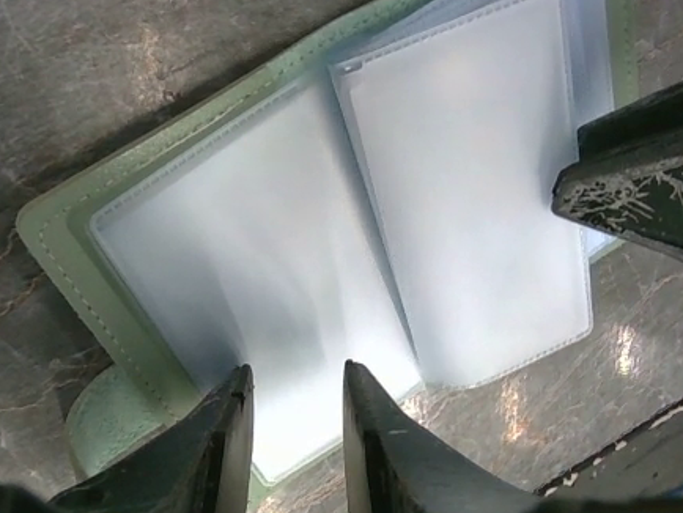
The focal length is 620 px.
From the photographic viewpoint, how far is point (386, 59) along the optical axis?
0.13m

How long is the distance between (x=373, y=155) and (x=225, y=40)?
3.9 centimetres

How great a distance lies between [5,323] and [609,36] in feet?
0.56

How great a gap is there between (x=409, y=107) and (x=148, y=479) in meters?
0.10

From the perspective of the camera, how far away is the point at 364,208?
147mm

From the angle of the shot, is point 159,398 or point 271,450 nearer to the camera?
point 159,398

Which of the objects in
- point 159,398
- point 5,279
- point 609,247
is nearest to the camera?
point 5,279

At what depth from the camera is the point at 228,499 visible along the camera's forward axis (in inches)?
3.72

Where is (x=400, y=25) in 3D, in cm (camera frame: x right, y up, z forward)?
(1.3, 5.0, 13.9)

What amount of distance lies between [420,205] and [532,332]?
6.0 cm

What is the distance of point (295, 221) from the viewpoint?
0.455 feet

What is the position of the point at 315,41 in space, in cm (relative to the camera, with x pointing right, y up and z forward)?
(-0.6, 4.5, 13.4)

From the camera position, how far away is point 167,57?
0.12 meters

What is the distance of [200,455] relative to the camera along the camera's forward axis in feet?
0.29

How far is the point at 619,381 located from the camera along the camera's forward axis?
0.840 feet

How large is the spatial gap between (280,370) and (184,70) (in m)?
0.07

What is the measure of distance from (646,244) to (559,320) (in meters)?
0.04

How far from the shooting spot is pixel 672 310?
259 millimetres

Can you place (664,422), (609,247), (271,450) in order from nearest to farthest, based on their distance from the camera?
(271,450) → (609,247) → (664,422)

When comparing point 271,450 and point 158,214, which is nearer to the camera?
point 158,214

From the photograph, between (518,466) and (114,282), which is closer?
(114,282)

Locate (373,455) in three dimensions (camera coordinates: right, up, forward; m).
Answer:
(0.005, -0.030, 0.091)

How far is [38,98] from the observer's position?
11.1 centimetres
